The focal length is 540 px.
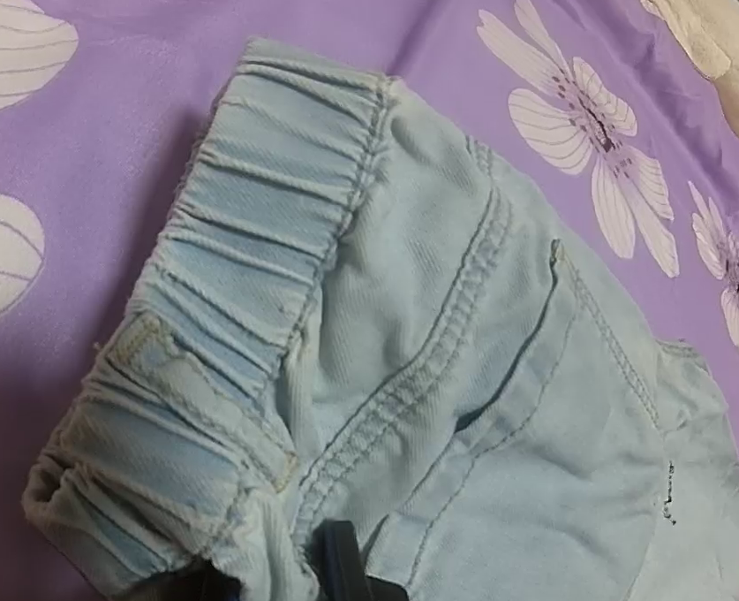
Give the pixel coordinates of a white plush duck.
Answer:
(717, 27)

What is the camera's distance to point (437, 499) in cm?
12.7

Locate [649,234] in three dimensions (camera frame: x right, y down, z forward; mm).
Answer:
(203, -55, 355)

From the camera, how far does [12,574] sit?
7.3 cm

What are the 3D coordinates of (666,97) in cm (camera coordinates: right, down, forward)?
(36.4, -25.9, 55.8)

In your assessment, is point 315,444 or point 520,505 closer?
point 315,444

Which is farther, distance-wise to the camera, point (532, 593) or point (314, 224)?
point (532, 593)

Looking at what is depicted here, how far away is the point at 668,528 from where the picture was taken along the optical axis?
0.223 metres

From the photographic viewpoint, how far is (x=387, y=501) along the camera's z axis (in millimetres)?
117

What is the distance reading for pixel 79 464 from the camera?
0.260 feet

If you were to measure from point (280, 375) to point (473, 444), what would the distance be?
0.191 feet

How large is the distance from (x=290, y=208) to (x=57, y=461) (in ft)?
0.216

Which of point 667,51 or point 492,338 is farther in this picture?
point 667,51

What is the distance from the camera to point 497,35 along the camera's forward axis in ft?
1.056

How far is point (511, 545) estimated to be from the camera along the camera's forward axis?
5.51 inches

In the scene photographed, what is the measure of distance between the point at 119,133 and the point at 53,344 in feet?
0.192

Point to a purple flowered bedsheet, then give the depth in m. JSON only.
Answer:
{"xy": [107, 1], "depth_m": 0.138}

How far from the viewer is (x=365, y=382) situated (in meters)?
0.115

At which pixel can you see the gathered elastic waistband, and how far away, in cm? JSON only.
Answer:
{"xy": [231, 300], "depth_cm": 9.9}

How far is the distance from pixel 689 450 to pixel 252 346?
0.820ft
